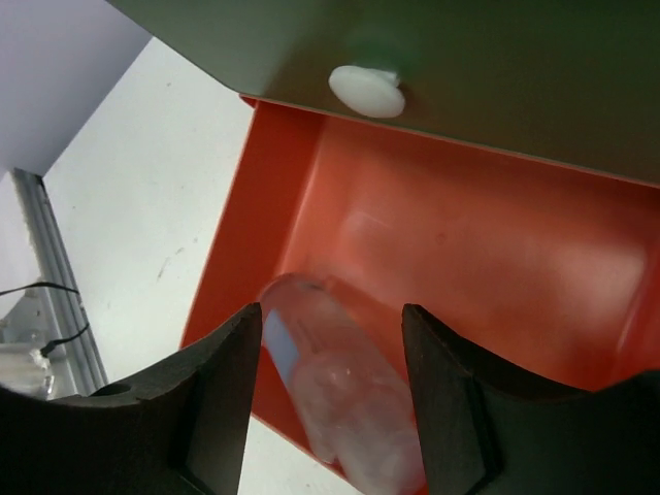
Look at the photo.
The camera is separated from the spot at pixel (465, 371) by 8.3 centimetres.
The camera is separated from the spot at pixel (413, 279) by 21.1 centimetres.
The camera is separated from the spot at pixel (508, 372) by 8.1 centimetres.
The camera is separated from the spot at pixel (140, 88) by 47.2 centimetres.
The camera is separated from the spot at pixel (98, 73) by 53.2 centimetres.
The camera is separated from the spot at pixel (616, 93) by 8.0 centimetres.
